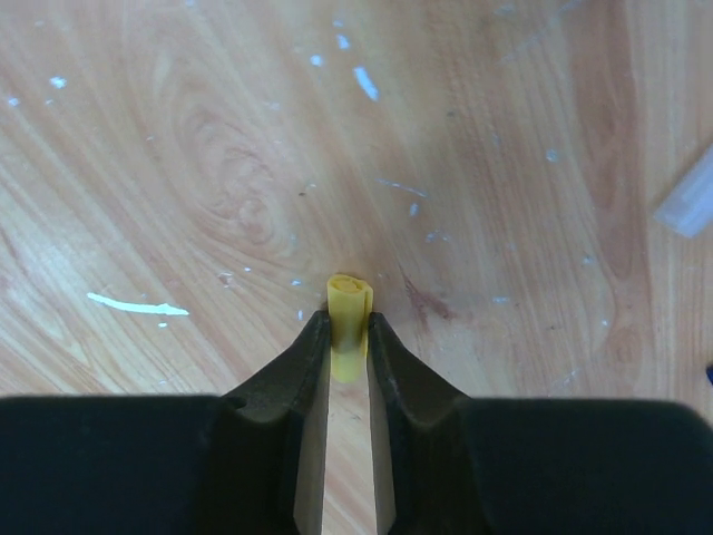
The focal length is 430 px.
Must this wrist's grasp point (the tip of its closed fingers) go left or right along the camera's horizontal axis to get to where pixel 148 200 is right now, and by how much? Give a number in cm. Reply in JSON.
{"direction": "left", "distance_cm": 5.4}

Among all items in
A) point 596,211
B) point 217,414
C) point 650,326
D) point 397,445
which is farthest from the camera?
point 650,326

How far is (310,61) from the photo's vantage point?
0.106 m

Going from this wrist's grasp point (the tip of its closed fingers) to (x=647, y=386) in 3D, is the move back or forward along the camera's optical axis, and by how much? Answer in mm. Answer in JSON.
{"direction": "forward", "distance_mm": 19}

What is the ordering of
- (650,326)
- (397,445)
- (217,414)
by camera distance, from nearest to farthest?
(217,414) → (397,445) → (650,326)

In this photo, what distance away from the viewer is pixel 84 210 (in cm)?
12.9

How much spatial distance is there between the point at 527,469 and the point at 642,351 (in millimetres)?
159

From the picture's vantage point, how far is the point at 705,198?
11.6 centimetres

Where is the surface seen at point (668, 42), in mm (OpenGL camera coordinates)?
(75, 53, -102)

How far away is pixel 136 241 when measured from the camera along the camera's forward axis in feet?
0.444

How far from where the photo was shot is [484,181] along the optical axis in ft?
0.401

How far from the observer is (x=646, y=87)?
107 millimetres

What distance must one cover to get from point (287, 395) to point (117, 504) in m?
0.051

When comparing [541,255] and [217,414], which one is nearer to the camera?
[217,414]

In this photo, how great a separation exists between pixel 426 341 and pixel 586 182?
0.242 ft

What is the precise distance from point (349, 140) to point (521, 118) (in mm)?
46

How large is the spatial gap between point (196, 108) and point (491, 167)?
3.19 inches

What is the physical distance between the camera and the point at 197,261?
13.9cm

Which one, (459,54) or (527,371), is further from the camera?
(527,371)

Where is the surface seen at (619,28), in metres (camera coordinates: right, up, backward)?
(0.062, 0.055, -0.100)

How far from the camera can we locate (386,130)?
0.377 feet

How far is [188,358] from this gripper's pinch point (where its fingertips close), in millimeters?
60

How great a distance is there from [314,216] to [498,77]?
62 millimetres

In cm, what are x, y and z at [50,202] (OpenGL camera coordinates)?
(-9.1, 1.9, -12.8)

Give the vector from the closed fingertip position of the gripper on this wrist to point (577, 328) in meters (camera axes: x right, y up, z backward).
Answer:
(0.086, -0.003, -0.003)

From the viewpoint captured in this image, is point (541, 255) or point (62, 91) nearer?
point (62, 91)

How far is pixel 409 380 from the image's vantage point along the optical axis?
8.8 cm
